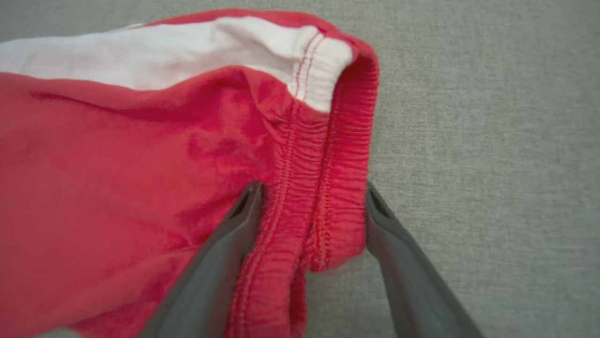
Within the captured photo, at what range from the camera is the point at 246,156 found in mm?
104

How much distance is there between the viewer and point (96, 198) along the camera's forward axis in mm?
108

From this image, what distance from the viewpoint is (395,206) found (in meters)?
0.102

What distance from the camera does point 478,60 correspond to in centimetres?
12.2

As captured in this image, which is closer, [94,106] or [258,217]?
[258,217]

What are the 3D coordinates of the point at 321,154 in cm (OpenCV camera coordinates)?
(0.9, -0.6, 9.1)

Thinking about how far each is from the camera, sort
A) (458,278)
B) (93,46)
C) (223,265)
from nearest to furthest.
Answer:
1. (223,265)
2. (458,278)
3. (93,46)

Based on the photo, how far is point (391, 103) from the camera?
116mm

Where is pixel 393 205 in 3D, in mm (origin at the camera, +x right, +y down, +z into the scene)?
(41, 16, 102)

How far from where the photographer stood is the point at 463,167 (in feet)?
0.343

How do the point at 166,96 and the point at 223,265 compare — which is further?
the point at 166,96

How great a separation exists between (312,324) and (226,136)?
87mm

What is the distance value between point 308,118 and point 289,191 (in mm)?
29

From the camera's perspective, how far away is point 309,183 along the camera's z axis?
92 mm

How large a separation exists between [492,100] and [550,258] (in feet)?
0.247

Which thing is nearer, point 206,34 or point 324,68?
point 324,68

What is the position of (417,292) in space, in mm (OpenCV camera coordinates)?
(31, 32, 60)

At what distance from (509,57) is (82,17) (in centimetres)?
27.9

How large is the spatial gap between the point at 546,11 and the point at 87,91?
26.5 cm

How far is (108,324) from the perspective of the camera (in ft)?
0.311

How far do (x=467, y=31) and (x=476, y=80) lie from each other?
3.5 cm

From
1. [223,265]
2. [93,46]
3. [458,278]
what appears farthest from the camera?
[93,46]

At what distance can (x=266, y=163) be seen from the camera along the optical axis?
0.103 m
